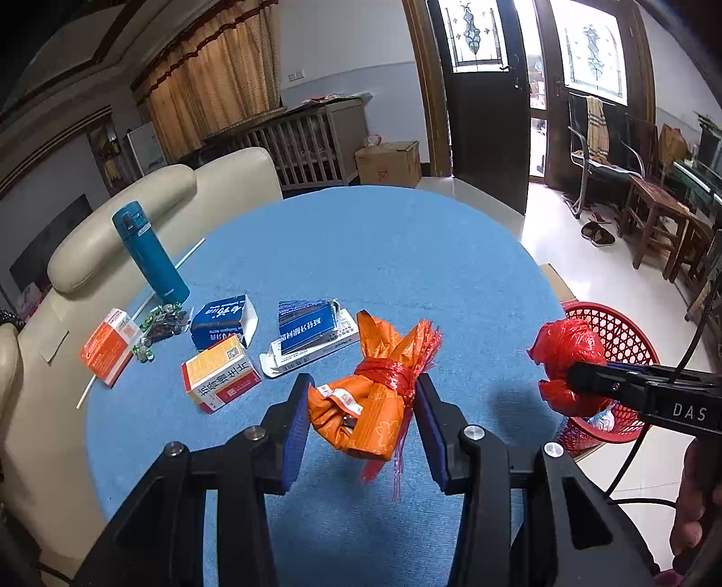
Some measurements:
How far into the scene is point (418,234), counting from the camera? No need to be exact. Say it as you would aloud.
forty-seven centimetres
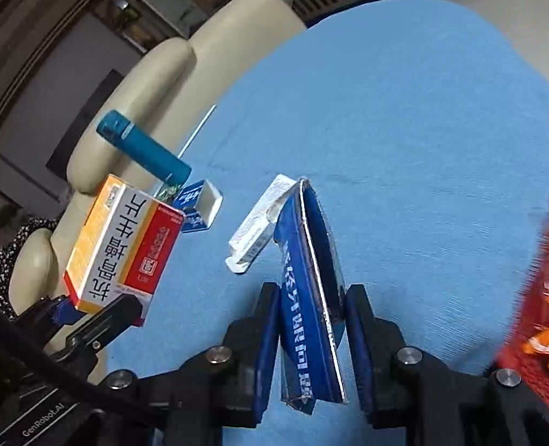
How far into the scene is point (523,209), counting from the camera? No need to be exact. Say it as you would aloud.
eighteen centimetres
